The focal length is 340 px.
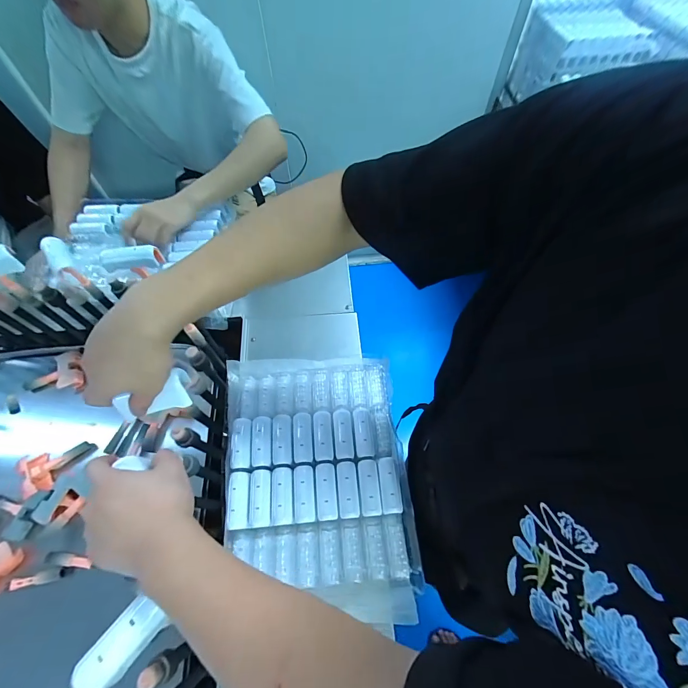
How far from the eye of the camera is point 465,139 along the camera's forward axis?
26.0 centimetres

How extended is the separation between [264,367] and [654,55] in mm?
1431

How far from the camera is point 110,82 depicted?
785 millimetres

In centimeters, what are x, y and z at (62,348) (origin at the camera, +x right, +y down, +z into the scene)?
(-58.4, 1.0, 69.6)

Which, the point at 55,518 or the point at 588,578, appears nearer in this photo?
the point at 588,578

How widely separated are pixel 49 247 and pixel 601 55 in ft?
4.873

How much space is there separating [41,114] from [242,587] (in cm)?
166.4

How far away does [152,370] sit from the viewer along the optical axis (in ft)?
0.974

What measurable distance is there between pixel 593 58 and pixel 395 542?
4.631 feet

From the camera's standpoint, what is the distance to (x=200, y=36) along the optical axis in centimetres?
71.5

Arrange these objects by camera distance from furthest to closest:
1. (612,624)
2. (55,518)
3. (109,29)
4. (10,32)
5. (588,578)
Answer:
(10,32)
(109,29)
(55,518)
(588,578)
(612,624)

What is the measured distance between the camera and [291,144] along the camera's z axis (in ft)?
4.006

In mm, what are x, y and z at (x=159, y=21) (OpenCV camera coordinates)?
(-391, -683, 710)

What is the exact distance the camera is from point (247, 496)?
0.488 meters

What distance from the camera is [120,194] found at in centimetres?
143.5

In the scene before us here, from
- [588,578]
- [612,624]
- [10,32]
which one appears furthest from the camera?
[10,32]

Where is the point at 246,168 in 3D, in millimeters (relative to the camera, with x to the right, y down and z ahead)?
(-223, -402, 770)

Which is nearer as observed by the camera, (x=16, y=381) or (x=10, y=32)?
(x=16, y=381)

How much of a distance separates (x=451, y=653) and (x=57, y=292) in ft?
2.350

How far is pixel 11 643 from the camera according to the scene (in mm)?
546

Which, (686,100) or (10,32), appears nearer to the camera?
(686,100)

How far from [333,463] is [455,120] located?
2.139 meters

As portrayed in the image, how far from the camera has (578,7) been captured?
3.606 feet
